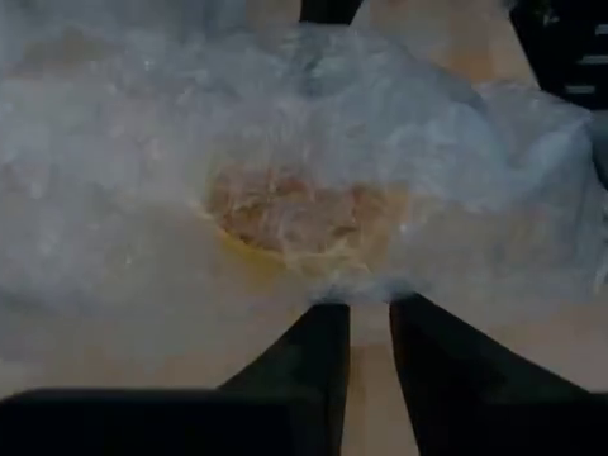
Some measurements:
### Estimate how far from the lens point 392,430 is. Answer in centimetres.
20.8

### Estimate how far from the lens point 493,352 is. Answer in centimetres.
6.7

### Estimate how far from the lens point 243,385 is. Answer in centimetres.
5.9

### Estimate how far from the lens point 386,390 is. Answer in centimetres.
22.0

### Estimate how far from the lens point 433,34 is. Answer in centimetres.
40.5

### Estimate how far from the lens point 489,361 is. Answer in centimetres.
6.3

